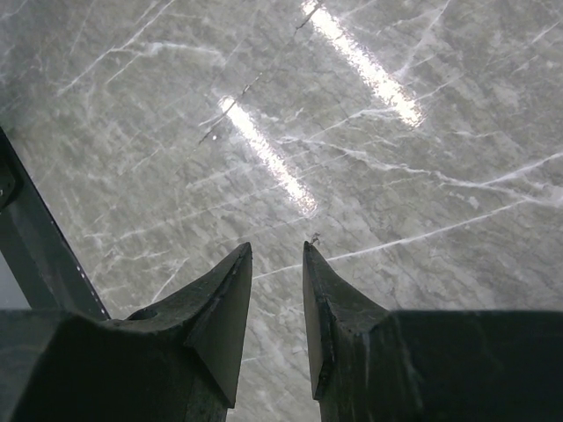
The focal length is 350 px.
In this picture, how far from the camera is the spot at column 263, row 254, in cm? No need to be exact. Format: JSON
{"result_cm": 32}

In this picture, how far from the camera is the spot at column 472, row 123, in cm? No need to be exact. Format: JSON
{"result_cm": 24}

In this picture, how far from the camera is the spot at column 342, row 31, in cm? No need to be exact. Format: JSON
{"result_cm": 28}

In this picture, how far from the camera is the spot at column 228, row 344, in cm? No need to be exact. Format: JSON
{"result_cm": 9}

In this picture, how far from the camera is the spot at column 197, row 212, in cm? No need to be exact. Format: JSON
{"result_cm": 35}

